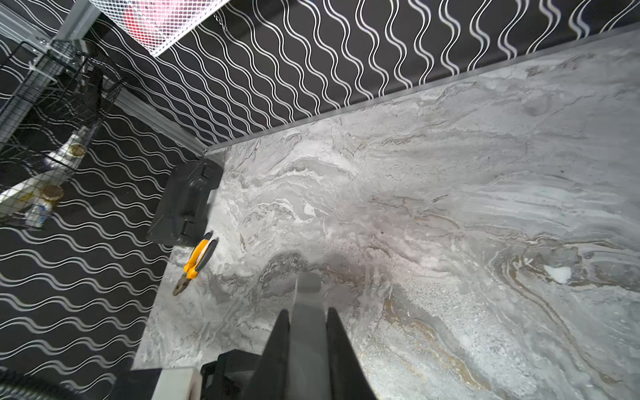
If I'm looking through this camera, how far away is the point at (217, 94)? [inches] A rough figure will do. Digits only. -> 24
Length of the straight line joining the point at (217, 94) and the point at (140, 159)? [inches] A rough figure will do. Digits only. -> 12
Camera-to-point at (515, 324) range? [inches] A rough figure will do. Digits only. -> 10
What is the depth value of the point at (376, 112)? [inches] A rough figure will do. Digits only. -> 19
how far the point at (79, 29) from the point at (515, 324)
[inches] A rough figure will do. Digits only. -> 34
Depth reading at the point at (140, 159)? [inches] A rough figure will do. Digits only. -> 27
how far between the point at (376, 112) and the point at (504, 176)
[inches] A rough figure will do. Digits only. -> 10
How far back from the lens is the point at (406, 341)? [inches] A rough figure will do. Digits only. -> 12
